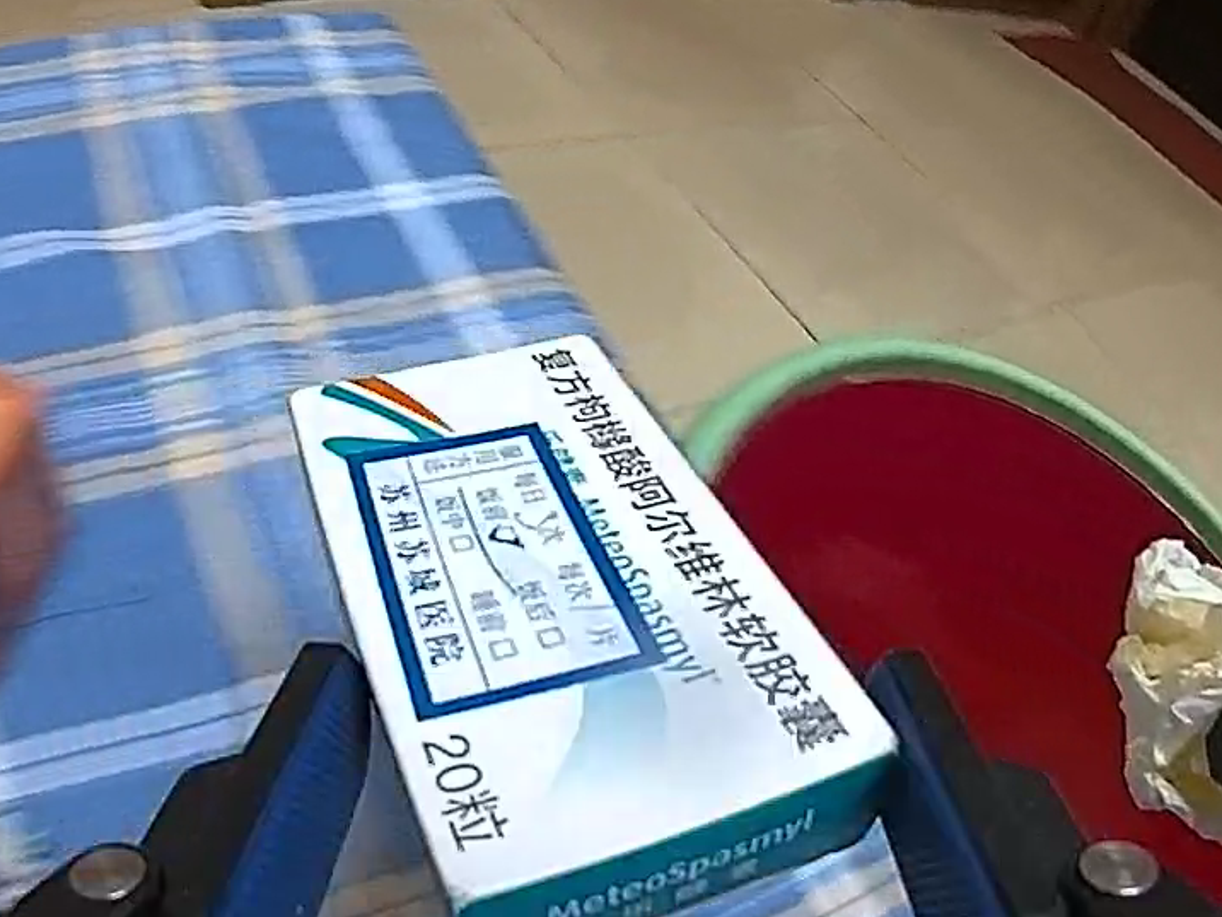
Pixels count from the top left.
The breadth of the teal-and-white carton near x=616, y=719 is about 1.8 in.
